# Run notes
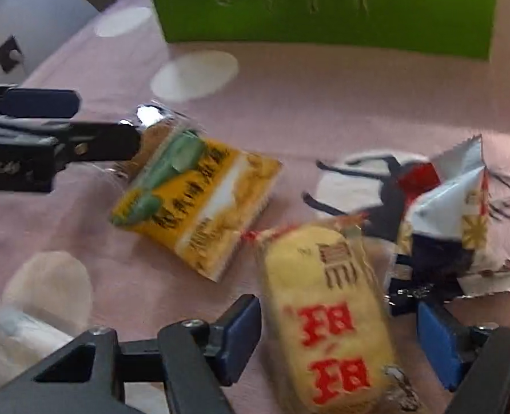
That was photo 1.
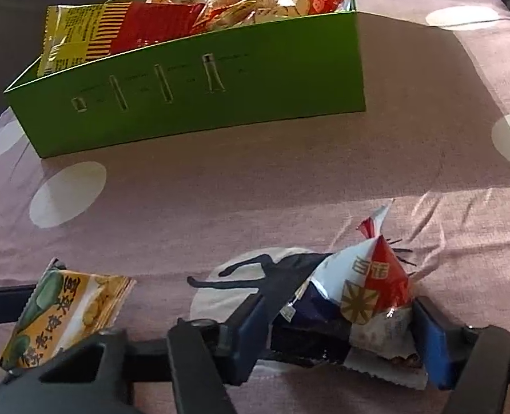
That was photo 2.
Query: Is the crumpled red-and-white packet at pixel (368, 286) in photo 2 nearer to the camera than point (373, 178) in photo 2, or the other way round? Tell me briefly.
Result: The crumpled red-and-white packet at pixel (368, 286) in photo 2 is closest.
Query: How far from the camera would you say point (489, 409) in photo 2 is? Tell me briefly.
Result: About 5.5 cm.
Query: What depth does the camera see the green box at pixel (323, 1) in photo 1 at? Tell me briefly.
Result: I'd say 27.4 cm.
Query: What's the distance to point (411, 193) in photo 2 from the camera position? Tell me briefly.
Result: Its depth is about 20.2 cm.
